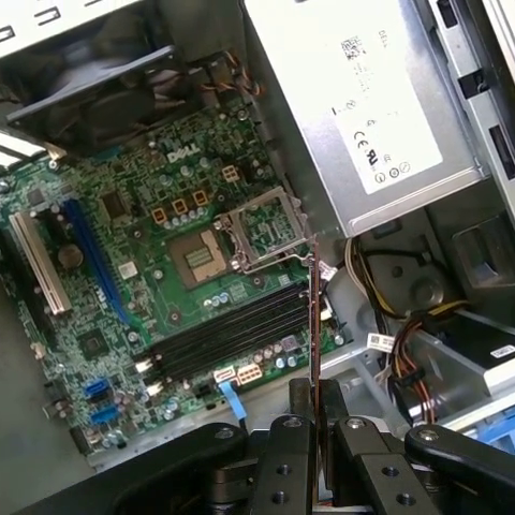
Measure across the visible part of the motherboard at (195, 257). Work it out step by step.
Actual size ≈ 25.2 cm
Edge pixels: (23, 325), (303, 215)
Size in pixels = √((303 - 23)² + (325 - 215)²) = 301 px
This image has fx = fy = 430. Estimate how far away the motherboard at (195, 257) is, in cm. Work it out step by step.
Depth = focal length × actual size / size in pixels = 430 × 25.2 / 301 = 36.0 cm
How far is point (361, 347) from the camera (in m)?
0.37
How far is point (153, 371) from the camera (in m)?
0.35
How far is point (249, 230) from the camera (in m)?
0.35
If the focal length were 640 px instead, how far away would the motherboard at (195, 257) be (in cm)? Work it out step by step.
Depth = focal length × actual size / size in pixels = 640 × 25.2 / 301 = 53.6 cm
